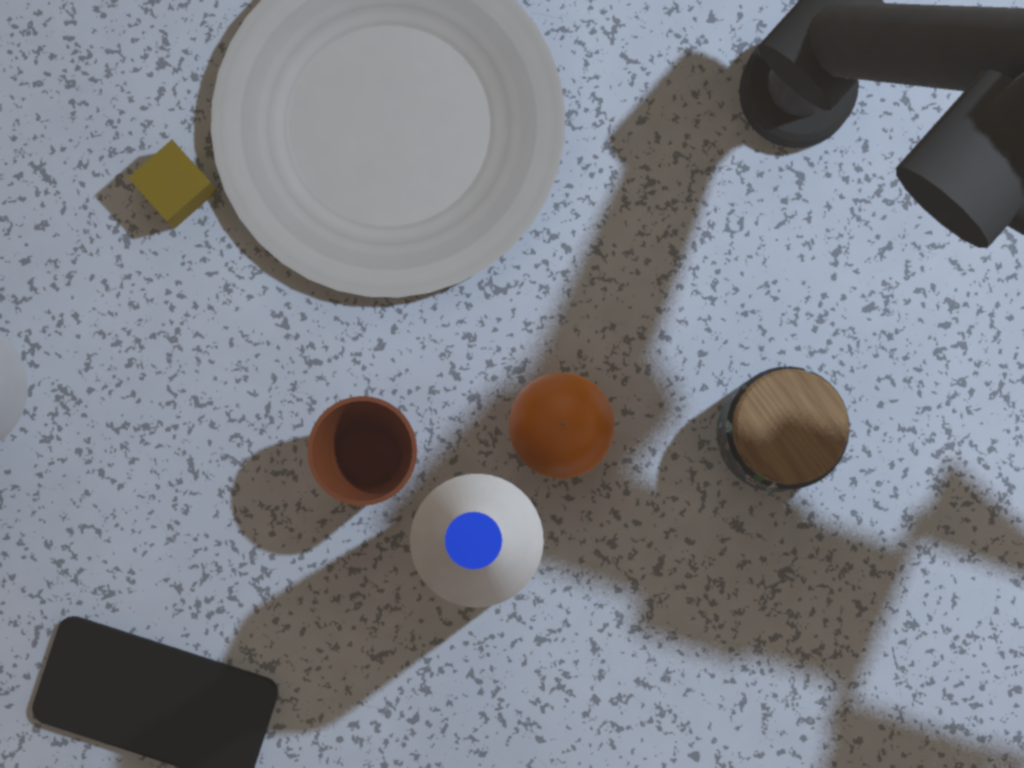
* **viewer distance to the jar at pixel column 783, row 429:** 4.8 feet
* **the cube at pixel column 173, row 184 to the phone at pixel column 153, row 698 dist:** 1.1 feet
* **the cube at pixel column 173, row 184 distance from viewpoint:** 5.0 feet
* **the phone at pixel column 153, row 698 camera range:** 5.0 feet
* **camera-to-cup at pixel column 362, row 450 distance:** 5.1 feet
* **sensor-to-point column 232, row 65 distance:** 5.1 feet
* **point column 11, row 35 range from camera:** 5.2 feet
